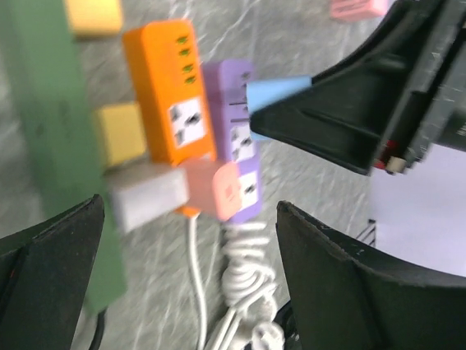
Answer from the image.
<question>If the gripper's shell got scuffed by the white plug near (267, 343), which side, left or right in the camera's view, would the scuff least likely be on?</question>
<answer>left</answer>
<question>Which of the green strip or the white plug sits with a smaller gap to the image's lower border?</question>
<answer>the white plug</answer>
<question>Does reaching the green strip with the camera take a longer move than reaching the white plug?</question>
<answer>no</answer>
<question>Horizontally speaking, is the white plug between the green strip and the left edge of the image?</question>
<answer>no</answer>
<question>Which vertical edge of the picture, left or right, is furthest from the green strip?</question>
<answer>right</answer>
